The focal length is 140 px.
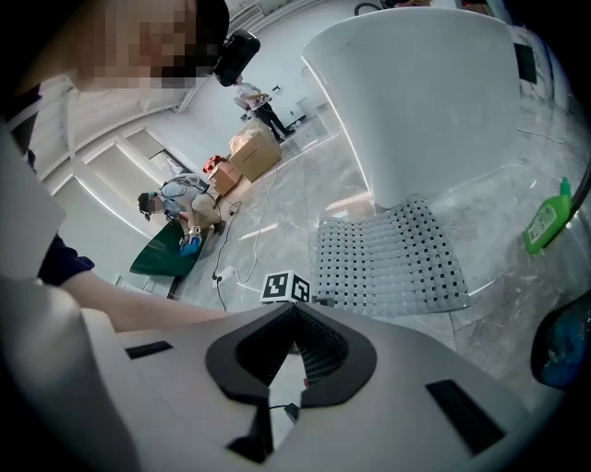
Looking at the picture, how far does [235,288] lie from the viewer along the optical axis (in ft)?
2.577

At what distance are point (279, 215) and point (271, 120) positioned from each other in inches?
103.94

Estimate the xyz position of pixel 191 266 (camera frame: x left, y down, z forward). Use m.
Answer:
(1.340, 0.400, 1.575)

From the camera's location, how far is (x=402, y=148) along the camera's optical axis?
0.925 feet

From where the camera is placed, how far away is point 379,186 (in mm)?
438

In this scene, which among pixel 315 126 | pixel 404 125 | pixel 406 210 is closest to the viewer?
pixel 404 125

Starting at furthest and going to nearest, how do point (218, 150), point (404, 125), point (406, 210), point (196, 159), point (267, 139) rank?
point (218, 150), point (196, 159), point (267, 139), point (406, 210), point (404, 125)

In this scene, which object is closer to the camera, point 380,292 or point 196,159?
point 380,292

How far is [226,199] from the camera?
2438mm

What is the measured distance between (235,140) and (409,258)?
248.7 centimetres

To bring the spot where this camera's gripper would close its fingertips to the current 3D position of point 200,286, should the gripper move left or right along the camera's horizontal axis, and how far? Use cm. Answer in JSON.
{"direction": "left", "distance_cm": 86.7}

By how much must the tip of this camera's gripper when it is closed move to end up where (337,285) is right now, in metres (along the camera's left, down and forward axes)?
(-0.144, 0.101, 0.308)

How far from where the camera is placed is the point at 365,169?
45.2 centimetres

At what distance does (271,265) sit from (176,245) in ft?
4.820

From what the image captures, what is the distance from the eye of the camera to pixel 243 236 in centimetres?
110.0

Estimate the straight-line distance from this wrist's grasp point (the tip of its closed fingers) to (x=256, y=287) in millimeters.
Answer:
640

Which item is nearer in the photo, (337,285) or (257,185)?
(337,285)

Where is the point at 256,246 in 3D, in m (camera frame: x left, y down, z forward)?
(0.245, 0.066, 0.893)

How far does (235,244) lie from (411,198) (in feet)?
3.775

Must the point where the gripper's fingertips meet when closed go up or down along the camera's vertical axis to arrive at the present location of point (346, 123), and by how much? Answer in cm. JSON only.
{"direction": "up", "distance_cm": 39.4}

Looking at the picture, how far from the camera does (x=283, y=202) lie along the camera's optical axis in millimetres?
1005

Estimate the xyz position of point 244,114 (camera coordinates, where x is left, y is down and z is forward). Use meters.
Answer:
(1.317, -3.248, 2.899)

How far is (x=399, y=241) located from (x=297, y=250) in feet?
1.380

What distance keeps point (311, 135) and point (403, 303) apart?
2030mm

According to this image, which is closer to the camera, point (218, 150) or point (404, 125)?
point (404, 125)

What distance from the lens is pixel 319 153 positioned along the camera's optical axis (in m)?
1.126

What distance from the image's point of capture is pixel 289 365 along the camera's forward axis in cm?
37.8
